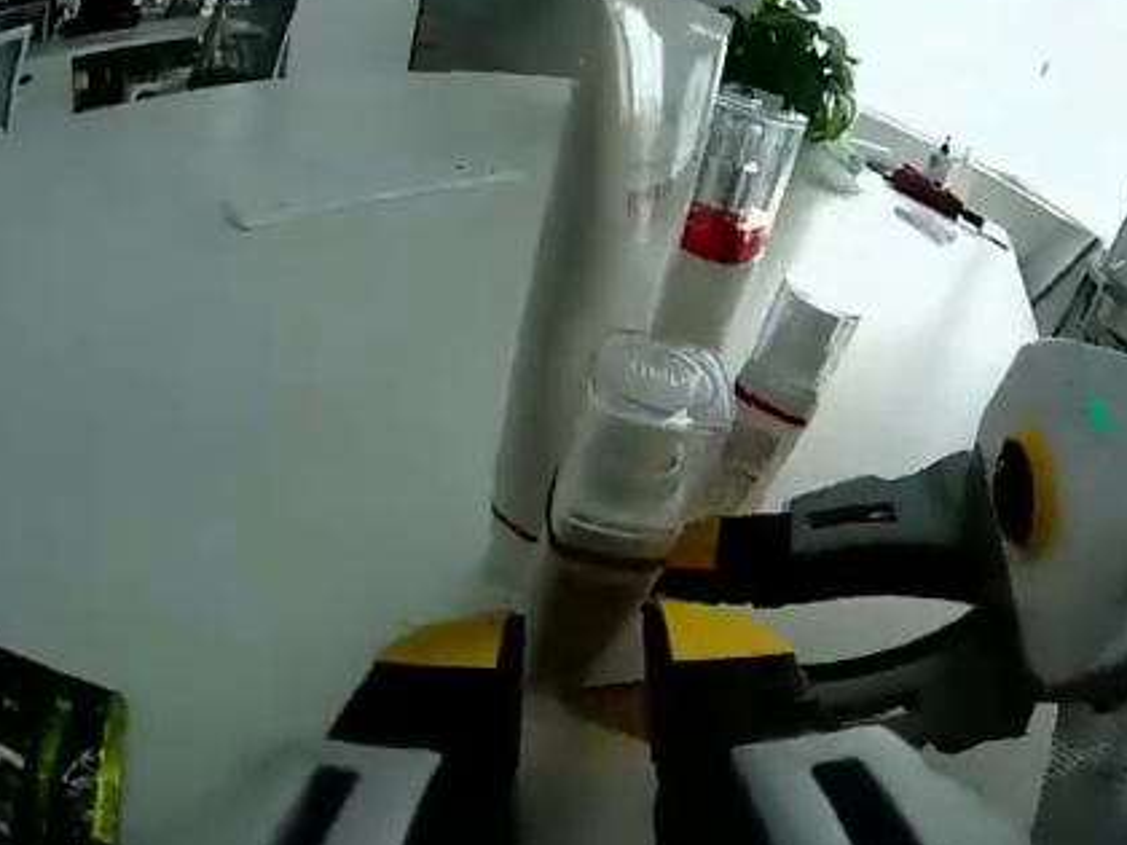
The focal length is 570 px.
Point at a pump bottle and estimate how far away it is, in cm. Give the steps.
Position in the image: (623, 505)
Opposite edges: (550, 495), (681, 535)
Span in pixels = √((681 - 550)² + (535 - 495)²) = 137 px
True span ≈ 3.0 cm
Distance from the camera = focal length · true span / span in pixels = 570 · 3.0 / 137 = 12.5 cm
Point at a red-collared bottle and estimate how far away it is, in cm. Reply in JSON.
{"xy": [715, 213], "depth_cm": 16.6}
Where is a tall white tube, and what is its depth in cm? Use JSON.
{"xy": [594, 253], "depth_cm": 11.7}
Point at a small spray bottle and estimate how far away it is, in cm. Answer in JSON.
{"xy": [784, 387], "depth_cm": 16.7}
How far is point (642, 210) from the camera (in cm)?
12.2
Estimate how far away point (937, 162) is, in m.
1.298
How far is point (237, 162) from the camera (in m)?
0.460
